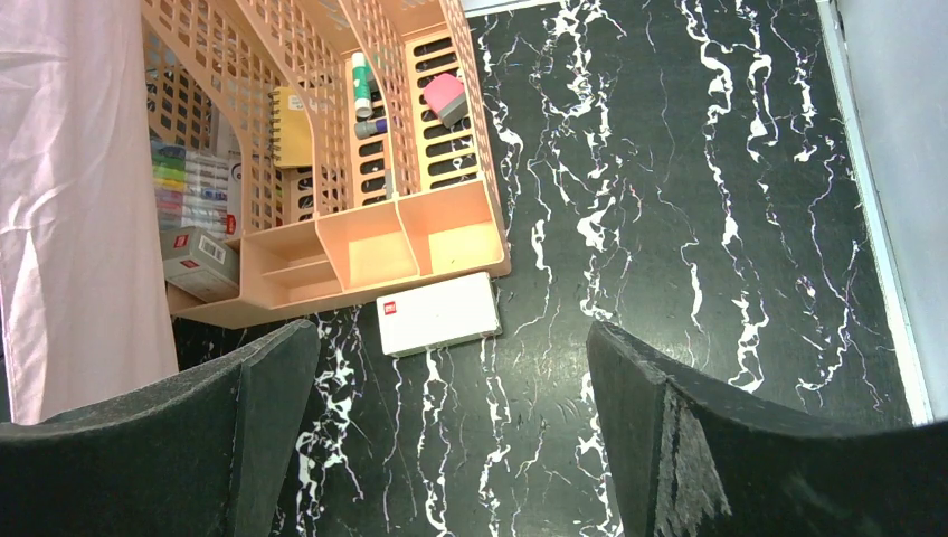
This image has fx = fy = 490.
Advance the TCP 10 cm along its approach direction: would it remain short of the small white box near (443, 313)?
yes
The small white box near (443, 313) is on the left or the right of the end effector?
left
